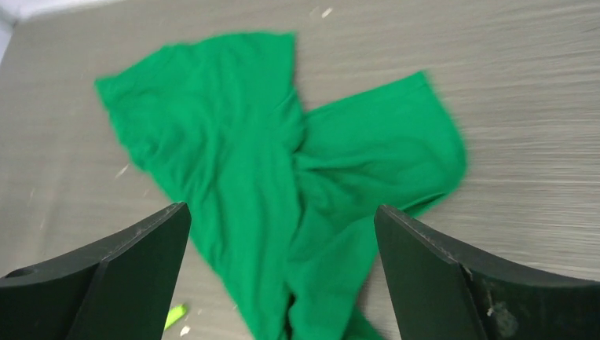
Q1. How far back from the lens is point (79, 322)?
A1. Around 0.070 m.

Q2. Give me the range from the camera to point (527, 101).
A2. Around 0.325 m.

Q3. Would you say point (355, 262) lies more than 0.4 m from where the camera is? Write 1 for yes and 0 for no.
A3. 0

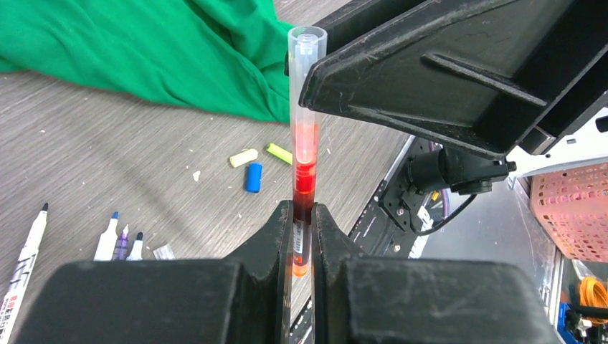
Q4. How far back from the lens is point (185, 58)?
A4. Around 0.323 m.

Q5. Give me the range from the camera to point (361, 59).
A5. Around 0.083 m.

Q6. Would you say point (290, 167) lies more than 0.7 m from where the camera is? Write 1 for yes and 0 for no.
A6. 0

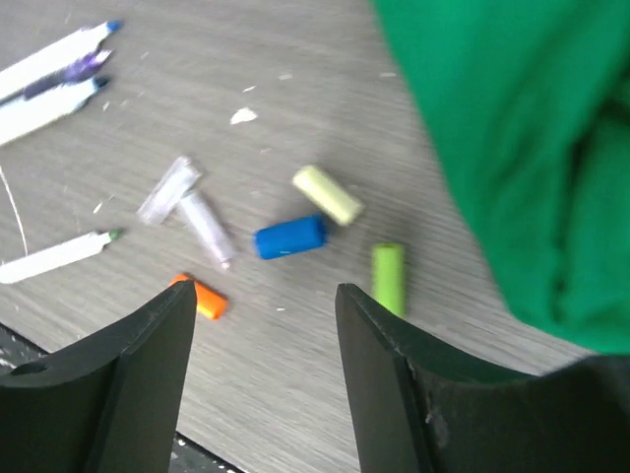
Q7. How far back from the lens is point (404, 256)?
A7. Around 0.193 m.

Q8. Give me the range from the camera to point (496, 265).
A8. Around 0.167 m.

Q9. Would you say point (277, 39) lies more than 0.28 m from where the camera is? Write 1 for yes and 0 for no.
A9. 0

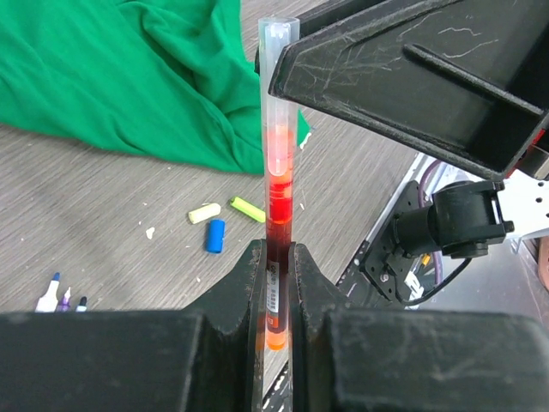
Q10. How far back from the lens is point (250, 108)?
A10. Around 0.402 m.

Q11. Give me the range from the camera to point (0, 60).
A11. Around 0.269 m.

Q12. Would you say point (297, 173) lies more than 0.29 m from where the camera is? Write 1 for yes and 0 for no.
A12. 1

